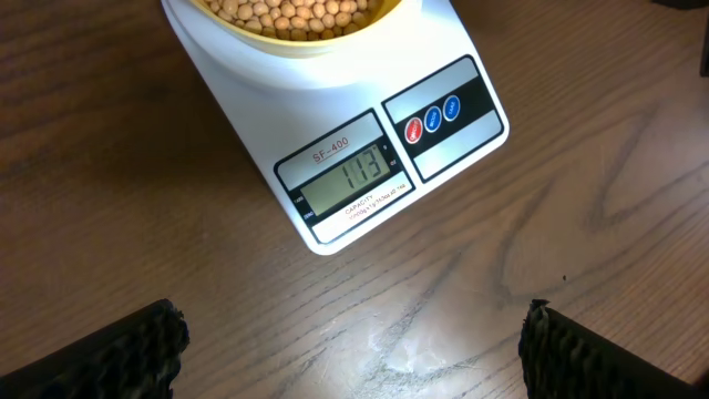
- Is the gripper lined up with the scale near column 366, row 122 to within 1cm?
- No
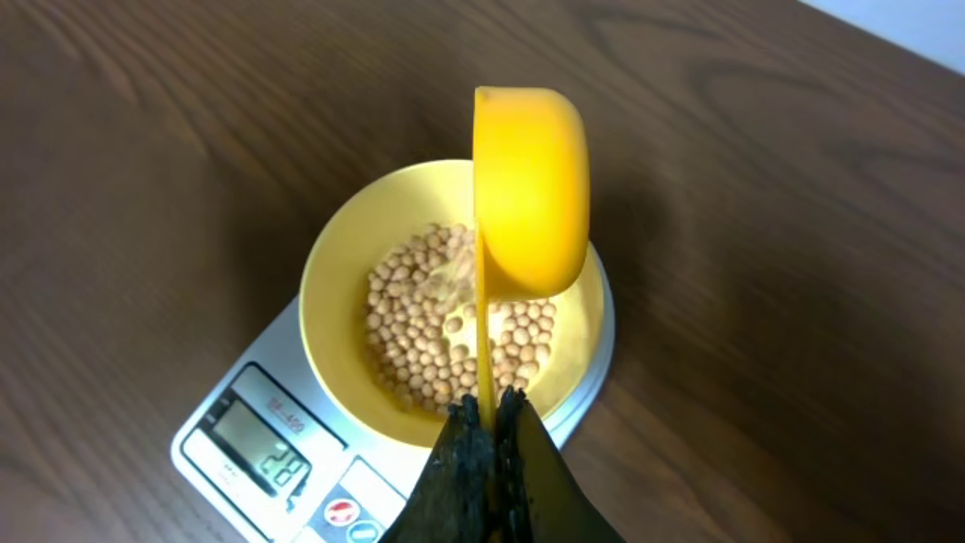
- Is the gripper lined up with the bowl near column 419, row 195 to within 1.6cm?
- No
